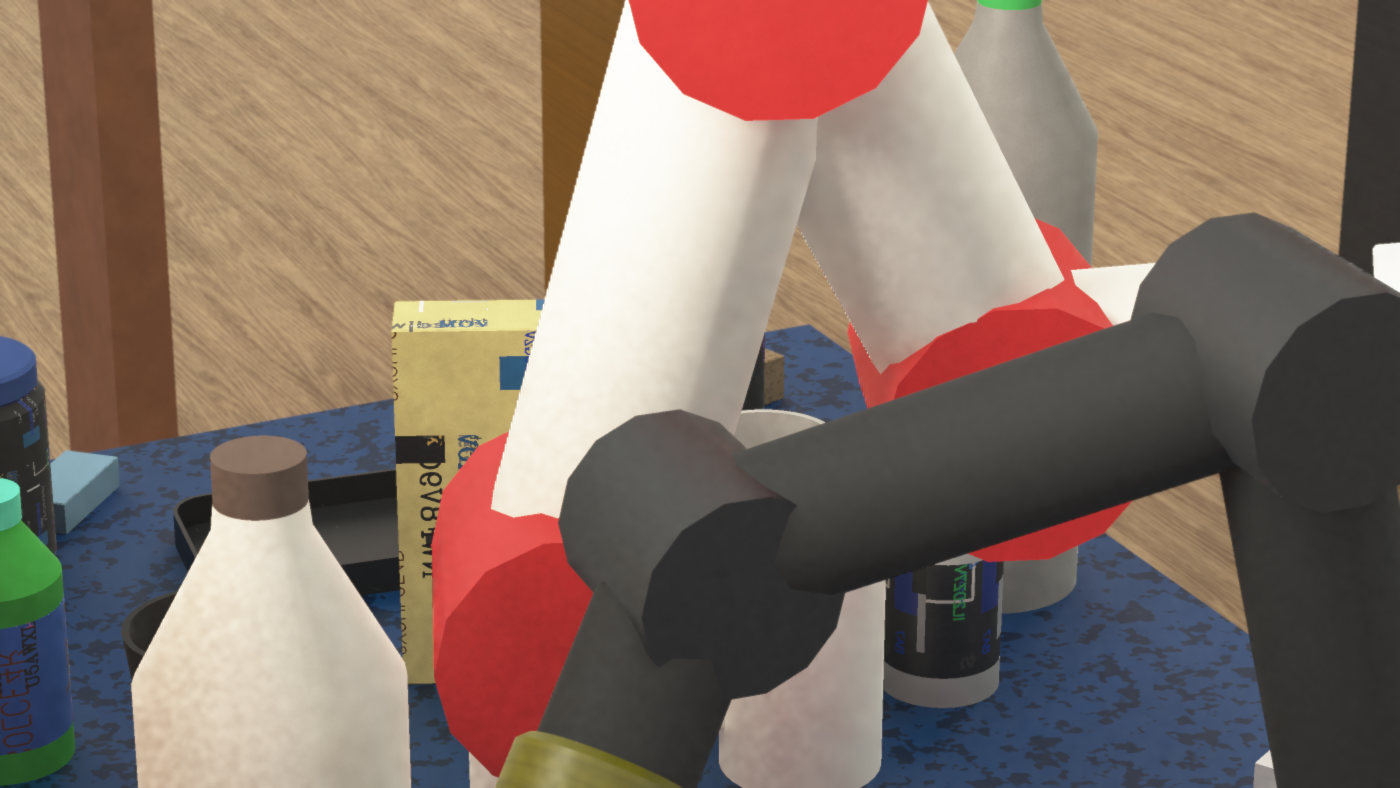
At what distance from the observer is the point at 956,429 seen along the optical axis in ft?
3.275

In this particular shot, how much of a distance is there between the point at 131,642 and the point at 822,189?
15.96 inches

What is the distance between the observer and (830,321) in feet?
12.898

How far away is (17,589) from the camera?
1495mm

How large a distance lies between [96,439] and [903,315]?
2193 mm

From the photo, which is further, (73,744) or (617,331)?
(73,744)

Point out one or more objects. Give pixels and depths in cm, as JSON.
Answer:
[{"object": "block", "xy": [81, 486], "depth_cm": 177.9}]

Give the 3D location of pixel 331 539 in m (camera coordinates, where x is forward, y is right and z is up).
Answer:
(1.755, -0.186, -0.074)

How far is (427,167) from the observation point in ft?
14.527

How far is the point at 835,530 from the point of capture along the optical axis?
1009 mm

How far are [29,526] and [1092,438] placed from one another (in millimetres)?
842

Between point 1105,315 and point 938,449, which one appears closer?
point 938,449

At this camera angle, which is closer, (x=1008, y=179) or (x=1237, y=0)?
(x=1008, y=179)

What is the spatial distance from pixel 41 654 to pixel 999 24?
0.519 meters

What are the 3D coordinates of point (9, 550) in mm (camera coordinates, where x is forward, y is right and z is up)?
(1498, -298, -68)

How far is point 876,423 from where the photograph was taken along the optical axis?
1013mm

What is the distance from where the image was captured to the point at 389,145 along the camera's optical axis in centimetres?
450.9

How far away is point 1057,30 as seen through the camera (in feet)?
16.402
